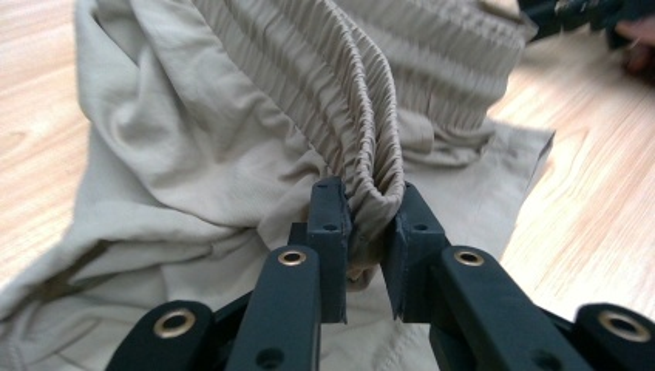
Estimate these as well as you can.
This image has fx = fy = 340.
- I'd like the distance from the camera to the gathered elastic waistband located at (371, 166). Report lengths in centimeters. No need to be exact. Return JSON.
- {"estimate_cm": 10}
